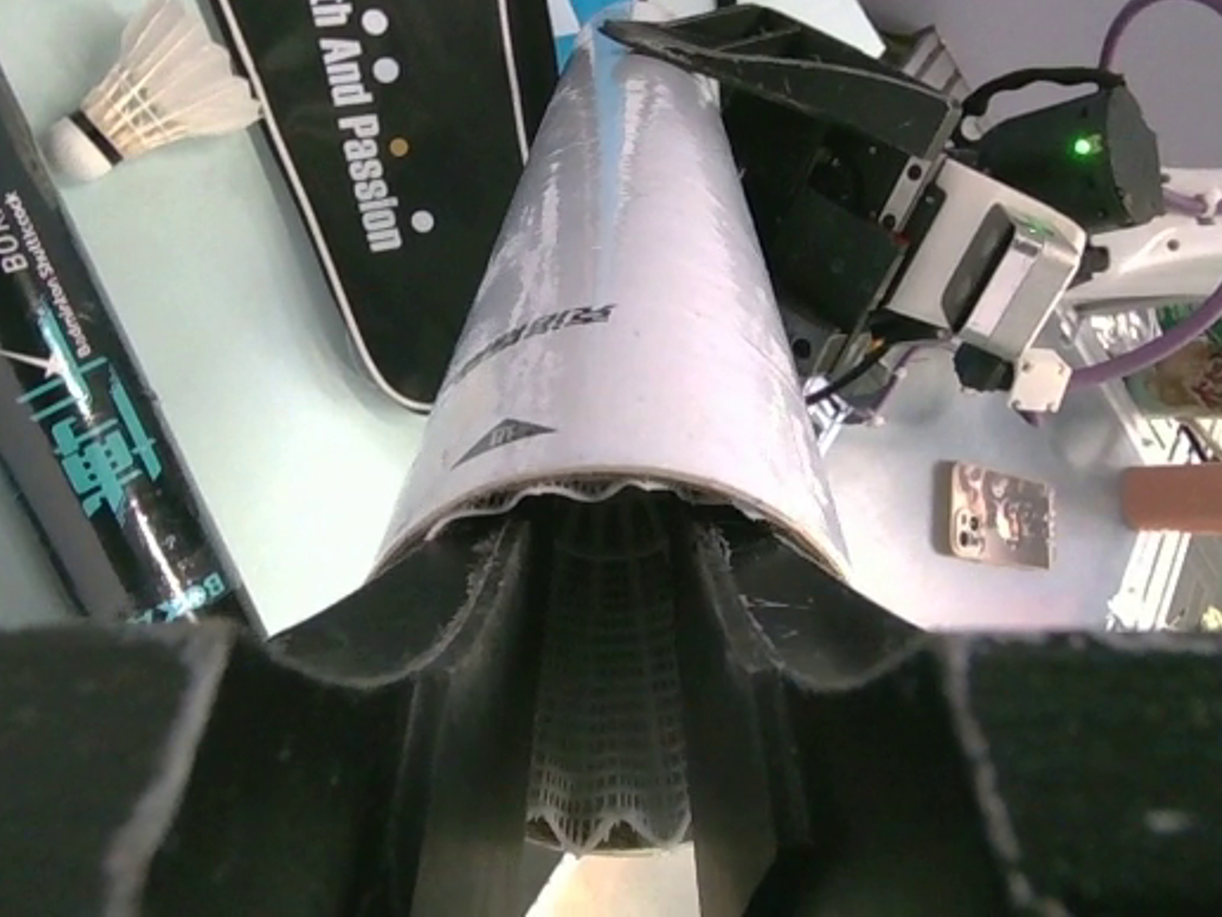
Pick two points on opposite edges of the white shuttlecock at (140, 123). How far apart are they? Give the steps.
Physical size: about 8.1 cm
Edge pixels: (85, 179), (219, 45)
Size in the image = sqrt((219 - 85)^2 + (179 - 45)^2) = 190 px
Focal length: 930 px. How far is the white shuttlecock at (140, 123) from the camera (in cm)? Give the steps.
Distance = focal length * physical size / size in the image = 930 * 8.1 / 190 = 39.6 cm
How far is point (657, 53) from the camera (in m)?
0.32
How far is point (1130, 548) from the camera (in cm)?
88.1
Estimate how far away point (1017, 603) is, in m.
0.76
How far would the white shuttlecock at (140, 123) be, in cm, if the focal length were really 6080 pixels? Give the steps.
Distance = focal length * physical size / size in the image = 6080 * 8.1 / 190 = 259.2 cm
